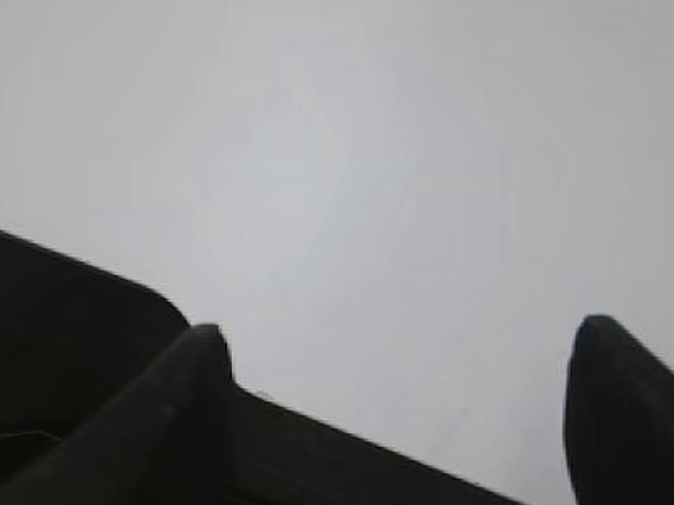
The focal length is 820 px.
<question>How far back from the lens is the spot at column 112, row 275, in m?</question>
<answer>Roughly 0.348 m.</answer>
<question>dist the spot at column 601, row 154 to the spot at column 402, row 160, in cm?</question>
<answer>They're about 8.6 cm apart.</answer>
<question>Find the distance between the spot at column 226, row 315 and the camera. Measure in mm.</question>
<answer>Around 336 mm.</answer>
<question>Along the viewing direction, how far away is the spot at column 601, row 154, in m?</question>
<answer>The camera is 0.342 m from the spot at column 601, row 154.</answer>
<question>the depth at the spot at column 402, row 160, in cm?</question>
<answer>The spot at column 402, row 160 sits about 34.9 cm away.</answer>
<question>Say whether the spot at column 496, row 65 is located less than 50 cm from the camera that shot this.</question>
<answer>Yep.</answer>
